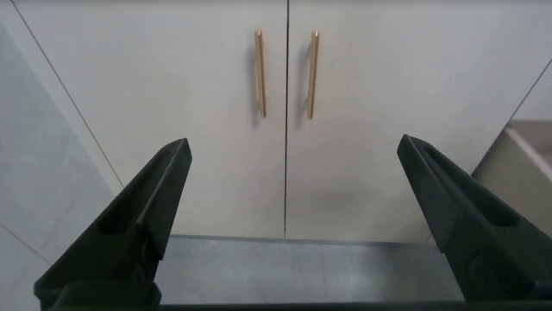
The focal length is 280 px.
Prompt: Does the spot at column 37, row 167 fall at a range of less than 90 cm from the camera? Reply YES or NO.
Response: YES.

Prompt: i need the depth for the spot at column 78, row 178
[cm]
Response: 56.9 cm.

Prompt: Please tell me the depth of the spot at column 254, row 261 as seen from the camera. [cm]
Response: 81.6 cm.

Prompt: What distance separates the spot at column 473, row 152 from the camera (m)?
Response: 0.529 m.

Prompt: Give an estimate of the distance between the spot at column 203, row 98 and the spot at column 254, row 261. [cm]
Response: 53.8 cm.

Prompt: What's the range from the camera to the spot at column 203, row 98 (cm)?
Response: 45.7 cm.

